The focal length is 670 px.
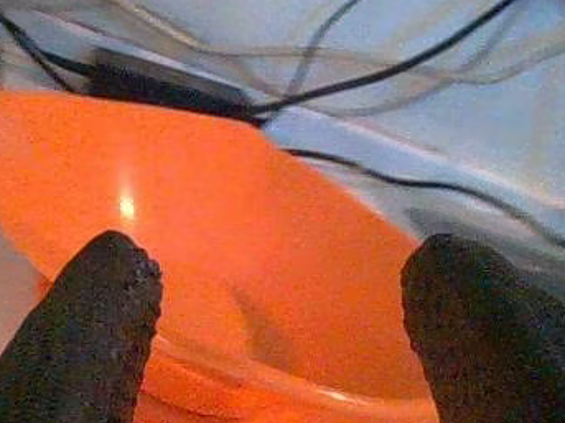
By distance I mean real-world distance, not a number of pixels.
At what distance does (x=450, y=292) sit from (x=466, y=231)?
0.51 metres

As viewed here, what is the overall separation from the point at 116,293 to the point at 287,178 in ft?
0.80

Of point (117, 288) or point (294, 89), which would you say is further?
point (294, 89)

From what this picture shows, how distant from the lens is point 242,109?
0.53 metres

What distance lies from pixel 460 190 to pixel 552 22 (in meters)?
0.16

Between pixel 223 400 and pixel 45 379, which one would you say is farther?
pixel 223 400

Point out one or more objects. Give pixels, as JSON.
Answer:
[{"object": "bowl", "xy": [180, 190]}]

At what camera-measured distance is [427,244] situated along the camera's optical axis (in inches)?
3.98

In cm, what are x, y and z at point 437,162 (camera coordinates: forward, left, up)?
(62.3, -14.0, 4.4)

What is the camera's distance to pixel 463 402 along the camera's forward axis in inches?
3.37

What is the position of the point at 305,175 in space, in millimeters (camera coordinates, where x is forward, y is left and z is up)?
(325, -11, 17)

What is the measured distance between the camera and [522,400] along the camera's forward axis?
7.1cm

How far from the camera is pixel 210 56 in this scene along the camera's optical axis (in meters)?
0.55

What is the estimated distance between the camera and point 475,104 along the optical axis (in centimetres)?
60.4

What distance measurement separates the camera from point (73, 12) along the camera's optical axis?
521 millimetres

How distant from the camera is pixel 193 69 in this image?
54.8 cm

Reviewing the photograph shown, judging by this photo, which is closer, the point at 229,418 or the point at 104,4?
the point at 229,418
